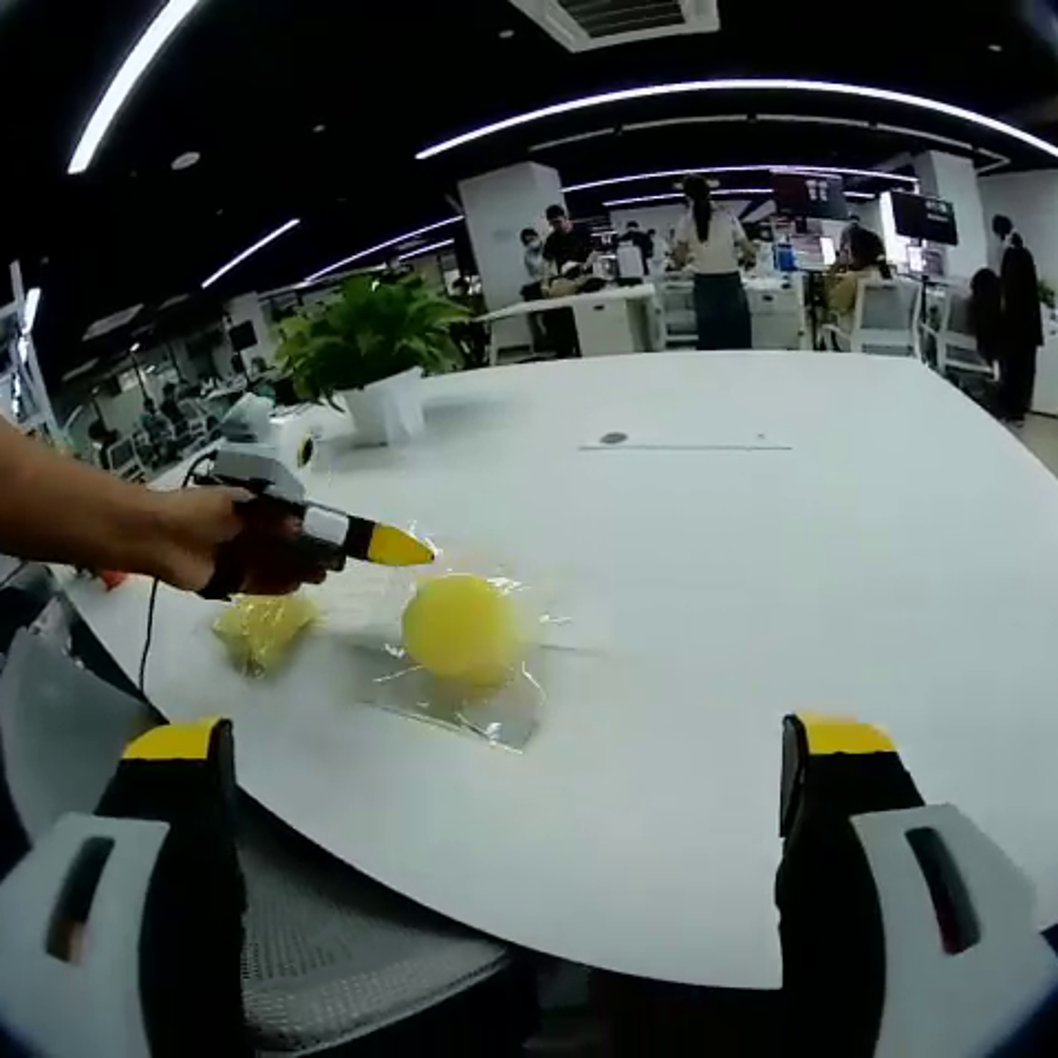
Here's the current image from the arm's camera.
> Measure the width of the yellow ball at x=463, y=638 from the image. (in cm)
8.0
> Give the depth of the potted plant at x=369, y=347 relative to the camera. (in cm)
70.5
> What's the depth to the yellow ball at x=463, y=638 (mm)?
300
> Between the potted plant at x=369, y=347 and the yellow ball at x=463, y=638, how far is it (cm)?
57.9
